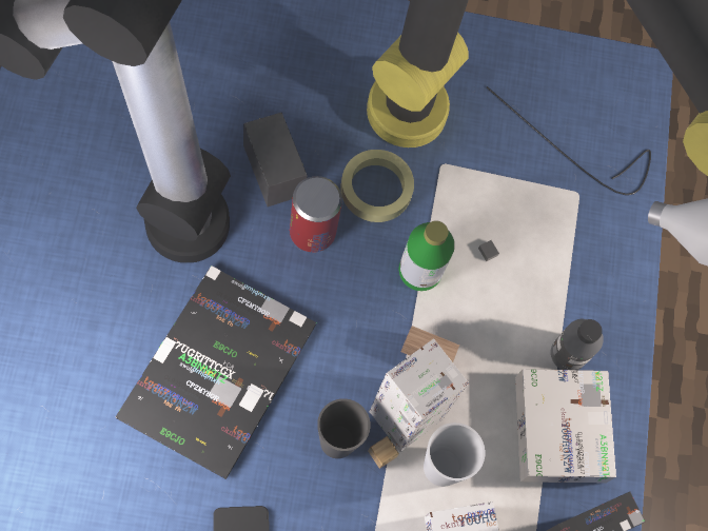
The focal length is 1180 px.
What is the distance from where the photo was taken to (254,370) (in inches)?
62.32

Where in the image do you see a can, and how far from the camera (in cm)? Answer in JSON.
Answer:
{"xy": [315, 214], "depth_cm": 155.0}

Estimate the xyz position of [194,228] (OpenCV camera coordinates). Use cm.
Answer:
(-20.4, -4.8, 151.2)

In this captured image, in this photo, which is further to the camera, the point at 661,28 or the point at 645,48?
the point at 645,48

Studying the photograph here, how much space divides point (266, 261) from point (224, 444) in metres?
0.265

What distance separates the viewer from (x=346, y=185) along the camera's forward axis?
167.5cm

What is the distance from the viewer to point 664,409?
255.7cm

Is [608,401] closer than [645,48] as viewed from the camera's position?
Yes

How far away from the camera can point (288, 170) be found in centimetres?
162.3

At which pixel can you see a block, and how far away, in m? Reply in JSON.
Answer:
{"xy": [382, 452], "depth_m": 1.542}

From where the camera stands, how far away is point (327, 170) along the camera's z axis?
170.8 centimetres

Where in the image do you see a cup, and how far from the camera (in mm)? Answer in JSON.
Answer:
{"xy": [342, 427], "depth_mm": 1575}

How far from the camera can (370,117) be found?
1723mm

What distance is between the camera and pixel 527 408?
1.562 m

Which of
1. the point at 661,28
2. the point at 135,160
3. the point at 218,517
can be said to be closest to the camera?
the point at 661,28

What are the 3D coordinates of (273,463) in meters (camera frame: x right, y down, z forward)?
(-0.106, 0.261, 1.555)

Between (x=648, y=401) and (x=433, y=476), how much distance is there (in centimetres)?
34.2

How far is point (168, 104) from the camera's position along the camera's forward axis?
1.284 m

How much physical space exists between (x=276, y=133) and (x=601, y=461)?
0.628 meters

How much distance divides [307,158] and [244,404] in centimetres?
37.7
